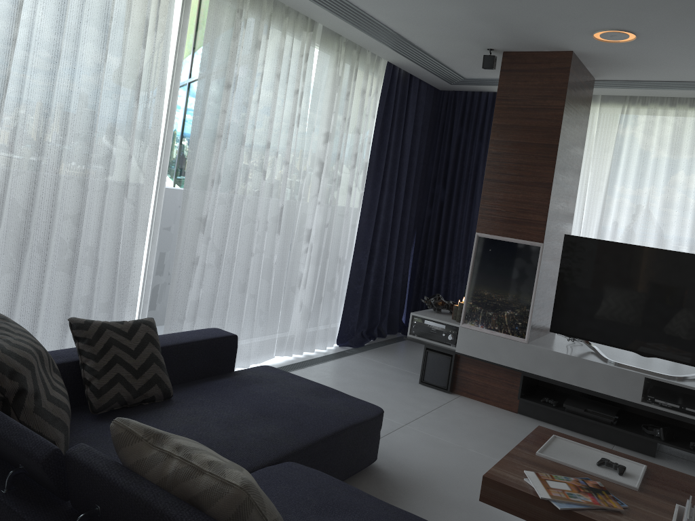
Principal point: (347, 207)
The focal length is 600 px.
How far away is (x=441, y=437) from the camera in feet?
11.7

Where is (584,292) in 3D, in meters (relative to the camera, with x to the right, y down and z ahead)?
(1.63, 0.59, 4.14)

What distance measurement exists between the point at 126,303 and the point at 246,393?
1.02 m

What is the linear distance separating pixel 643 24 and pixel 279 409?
114 inches

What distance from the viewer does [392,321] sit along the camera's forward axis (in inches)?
239

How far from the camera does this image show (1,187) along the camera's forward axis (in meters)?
2.76

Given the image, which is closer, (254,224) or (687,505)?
(687,505)

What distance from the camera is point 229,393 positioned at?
2837 millimetres

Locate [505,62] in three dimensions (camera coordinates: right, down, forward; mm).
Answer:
(1157, -1063, 4396)

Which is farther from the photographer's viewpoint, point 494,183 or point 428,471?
point 494,183

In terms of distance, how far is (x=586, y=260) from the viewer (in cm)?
415

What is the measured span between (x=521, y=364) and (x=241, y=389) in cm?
211

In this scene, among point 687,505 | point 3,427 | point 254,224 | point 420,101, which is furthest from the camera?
point 420,101

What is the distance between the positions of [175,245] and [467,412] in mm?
2244

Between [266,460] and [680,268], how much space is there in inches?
116

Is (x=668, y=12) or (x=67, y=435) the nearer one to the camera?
(x=67, y=435)

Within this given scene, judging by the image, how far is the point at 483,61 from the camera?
441 centimetres

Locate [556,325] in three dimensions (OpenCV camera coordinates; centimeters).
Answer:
(148, 84, 423)

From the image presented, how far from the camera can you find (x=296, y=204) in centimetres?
453

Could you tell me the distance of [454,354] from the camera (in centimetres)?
441

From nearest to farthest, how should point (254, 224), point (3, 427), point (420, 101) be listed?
point (3, 427) → point (254, 224) → point (420, 101)

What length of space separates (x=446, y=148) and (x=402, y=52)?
5.00ft

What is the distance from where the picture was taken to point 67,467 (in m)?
1.50
